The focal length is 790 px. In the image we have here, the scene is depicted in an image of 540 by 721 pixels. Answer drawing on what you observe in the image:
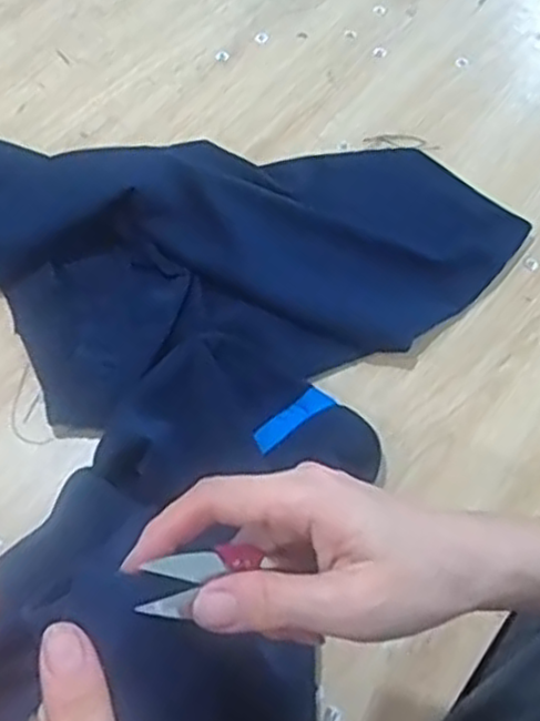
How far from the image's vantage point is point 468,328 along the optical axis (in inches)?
23.62

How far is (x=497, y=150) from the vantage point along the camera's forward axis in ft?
2.188

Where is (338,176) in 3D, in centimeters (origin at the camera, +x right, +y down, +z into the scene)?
(5.7, -15.3, 63.9)

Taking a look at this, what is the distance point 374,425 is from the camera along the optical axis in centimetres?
57.1

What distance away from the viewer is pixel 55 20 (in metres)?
0.754

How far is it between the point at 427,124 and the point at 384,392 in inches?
10.00

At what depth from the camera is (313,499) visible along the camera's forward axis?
12.14 inches

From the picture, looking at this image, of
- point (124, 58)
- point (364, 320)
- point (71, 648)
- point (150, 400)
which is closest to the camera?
point (71, 648)

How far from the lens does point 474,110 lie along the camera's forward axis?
0.690 meters

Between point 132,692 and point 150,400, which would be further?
point 150,400

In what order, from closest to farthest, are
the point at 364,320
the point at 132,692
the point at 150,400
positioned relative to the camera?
the point at 132,692, the point at 150,400, the point at 364,320

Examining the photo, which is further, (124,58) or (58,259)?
(124,58)

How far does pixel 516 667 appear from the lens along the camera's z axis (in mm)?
485

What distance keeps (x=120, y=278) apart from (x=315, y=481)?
0.350 meters

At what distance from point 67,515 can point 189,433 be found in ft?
0.297

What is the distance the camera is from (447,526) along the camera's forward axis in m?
0.326

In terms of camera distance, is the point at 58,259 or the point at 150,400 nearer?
the point at 150,400

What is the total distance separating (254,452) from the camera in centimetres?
54.2

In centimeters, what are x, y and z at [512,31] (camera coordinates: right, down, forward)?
(23.7, -32.0, 73.1)

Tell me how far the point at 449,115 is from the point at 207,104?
220 mm

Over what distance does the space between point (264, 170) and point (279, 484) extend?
1.280 ft

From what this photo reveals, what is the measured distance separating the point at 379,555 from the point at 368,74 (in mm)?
535

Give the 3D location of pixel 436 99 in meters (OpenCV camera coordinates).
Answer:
(0.151, -0.237, 0.690)
